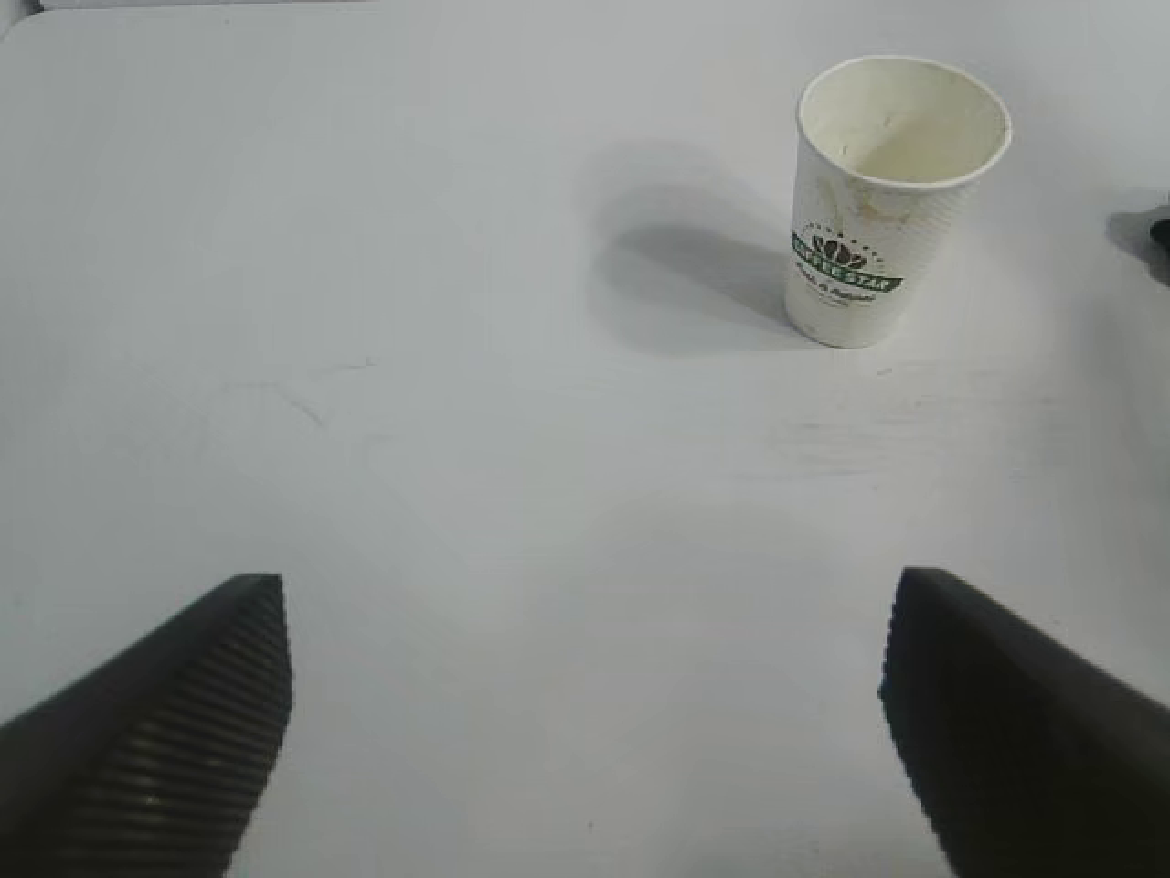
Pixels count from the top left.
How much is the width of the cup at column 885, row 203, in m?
About 0.078 meters
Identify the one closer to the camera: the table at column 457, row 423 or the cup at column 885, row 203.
The cup
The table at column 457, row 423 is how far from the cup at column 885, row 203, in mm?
About 211 millimeters
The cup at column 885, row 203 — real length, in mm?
About 126 millimeters
